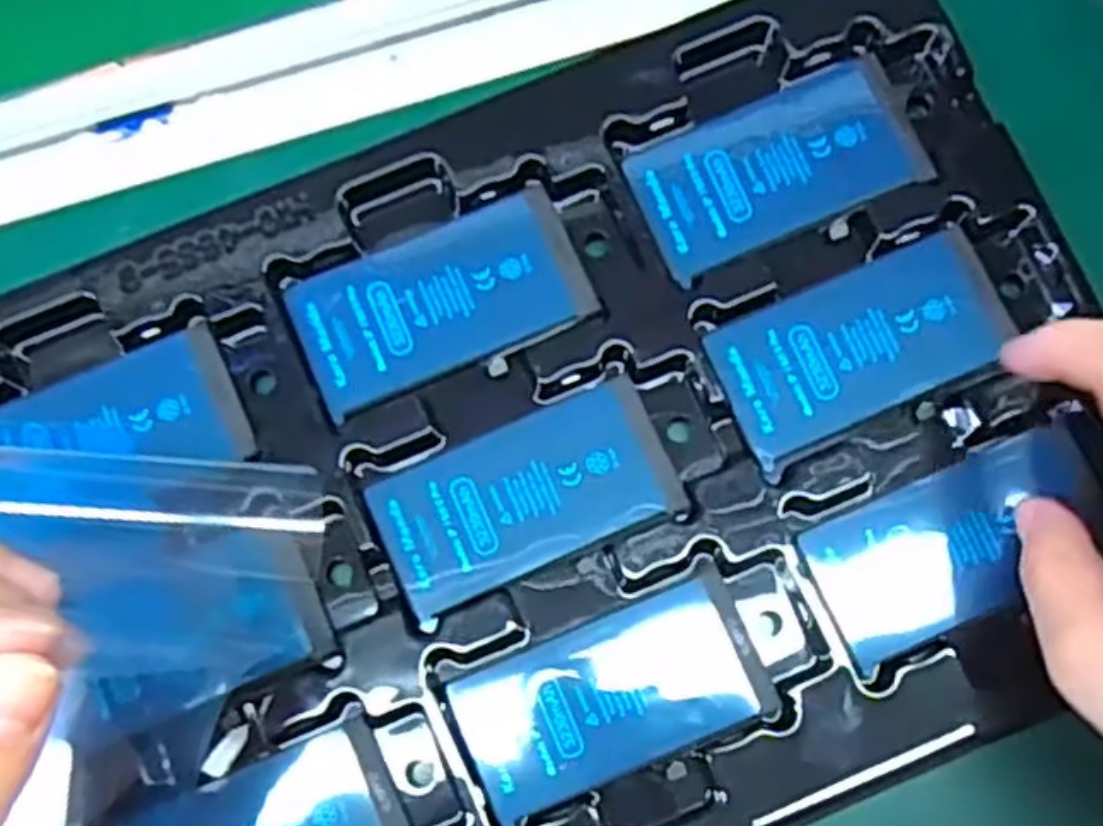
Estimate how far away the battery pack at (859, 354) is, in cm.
30.5
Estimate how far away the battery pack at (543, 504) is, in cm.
30.0
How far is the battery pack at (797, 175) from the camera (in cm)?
31.2
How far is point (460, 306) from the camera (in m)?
0.31
